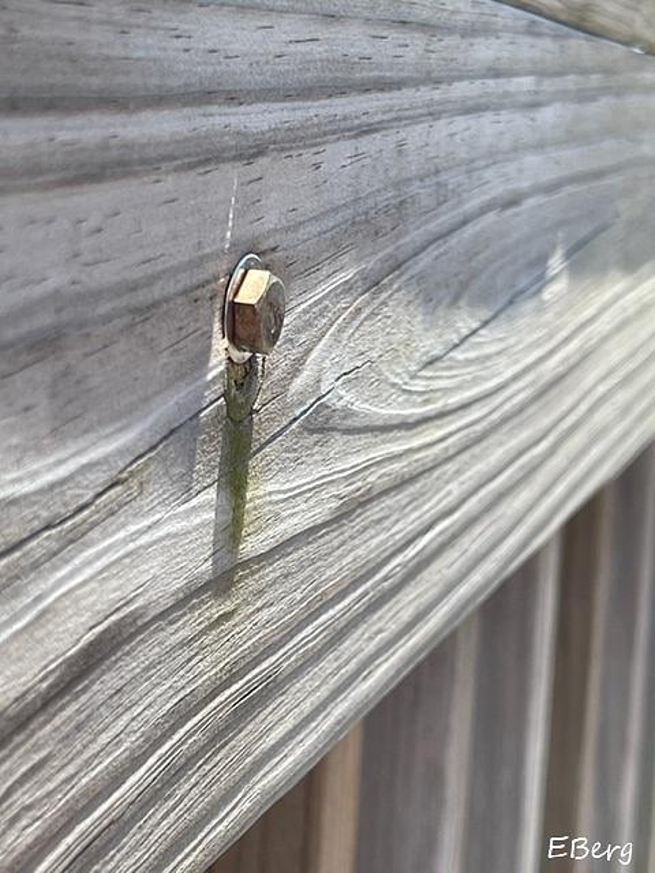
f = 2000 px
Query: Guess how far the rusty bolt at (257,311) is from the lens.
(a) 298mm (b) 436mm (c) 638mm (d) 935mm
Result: (b) 436mm
